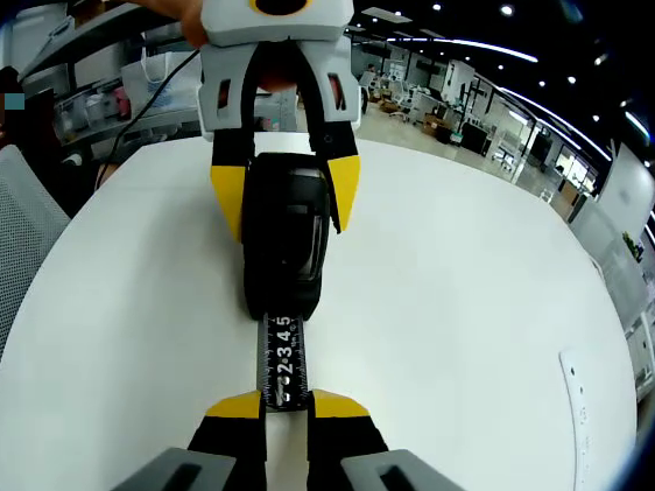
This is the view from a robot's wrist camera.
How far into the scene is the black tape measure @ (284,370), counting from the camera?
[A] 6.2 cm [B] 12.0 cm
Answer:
B
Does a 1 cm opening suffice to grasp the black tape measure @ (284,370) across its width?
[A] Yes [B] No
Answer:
B
